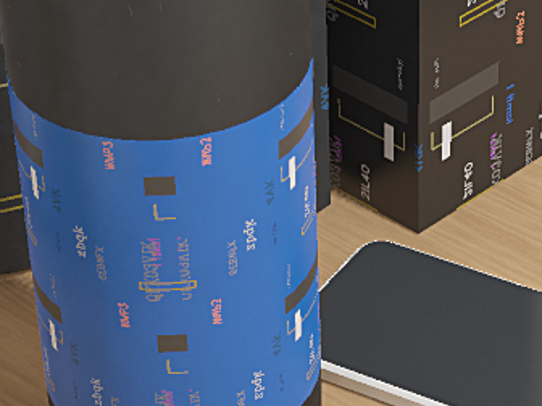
depth excess of the surface at x=534, y=174 over the surface at x=186, y=242:
23.0 cm
depth excess of the phone @ x=526, y=368 over the surface at x=202, y=97:
14.8 cm
depth excess of the surface at x=2, y=131 over the surface at x=76, y=381:
10.4 cm
extra depth of the surface at x=383, y=68 over the surface at x=189, y=166:
18.6 cm
3D dist the phone @ x=526, y=368 to the surface at x=2, y=131:
20.0 cm
point-to-point distance the surface at x=76, y=381–the surface at x=186, y=242:
7.1 cm
